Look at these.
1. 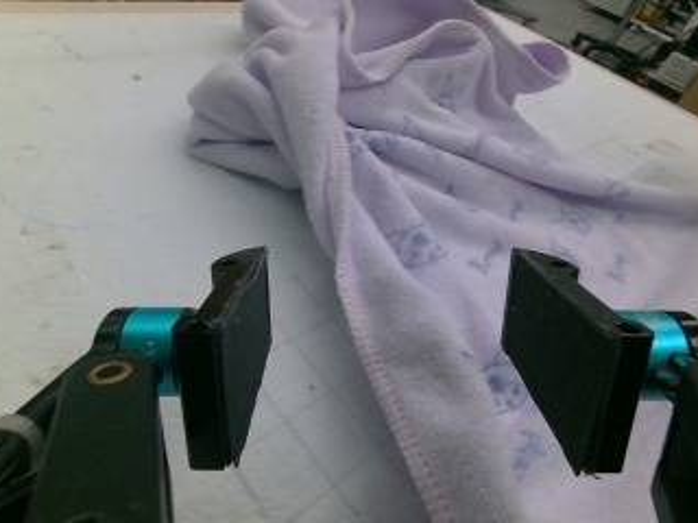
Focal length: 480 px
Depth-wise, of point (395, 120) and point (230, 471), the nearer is point (230, 471).
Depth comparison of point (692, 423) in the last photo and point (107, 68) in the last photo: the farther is point (107, 68) in the last photo.
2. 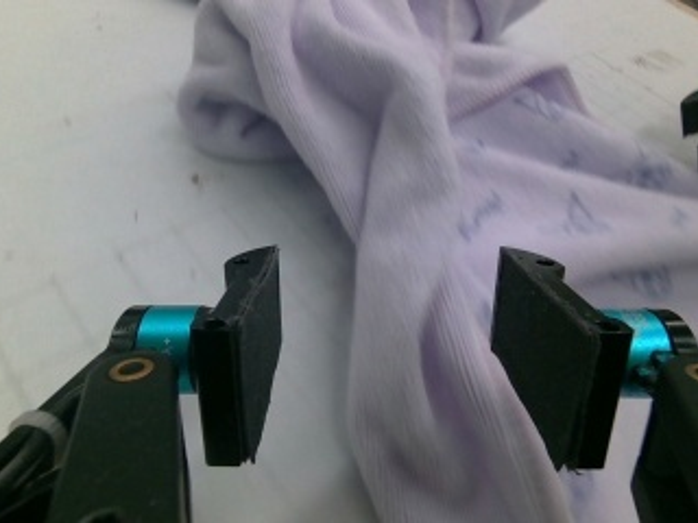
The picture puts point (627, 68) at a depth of 13.2 inches.
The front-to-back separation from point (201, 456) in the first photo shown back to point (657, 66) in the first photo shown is 109.7 inches.
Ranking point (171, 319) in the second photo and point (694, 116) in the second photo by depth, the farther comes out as point (694, 116) in the second photo.
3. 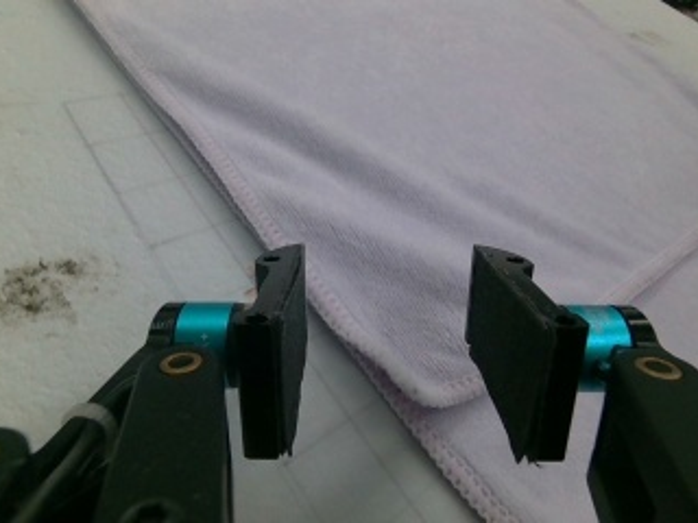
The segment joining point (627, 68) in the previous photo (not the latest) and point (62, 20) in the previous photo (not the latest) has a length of 13.9 inches.
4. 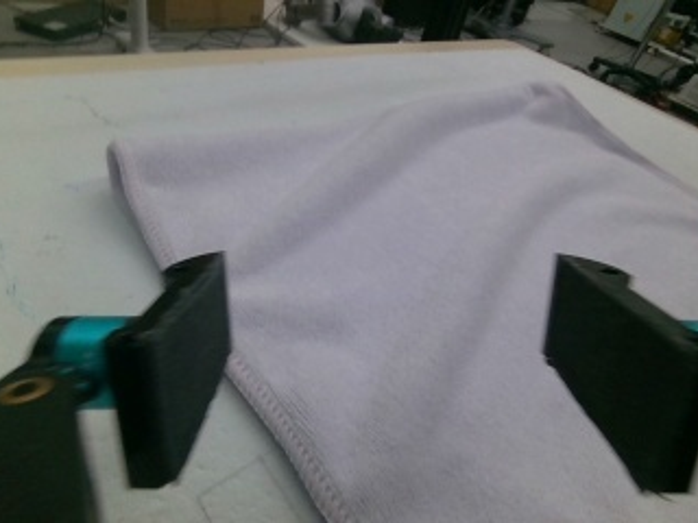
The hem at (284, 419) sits 5.8 inches from the camera.
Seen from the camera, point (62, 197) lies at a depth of 7.9 inches.
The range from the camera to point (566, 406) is 6.9 inches.
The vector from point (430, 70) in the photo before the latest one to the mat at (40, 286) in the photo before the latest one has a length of 8.1 inches.
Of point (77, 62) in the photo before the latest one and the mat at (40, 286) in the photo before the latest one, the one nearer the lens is the mat at (40, 286) in the photo before the latest one.
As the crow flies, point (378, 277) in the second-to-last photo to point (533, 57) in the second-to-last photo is 8.7 inches.
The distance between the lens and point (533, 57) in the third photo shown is 11.6 inches.
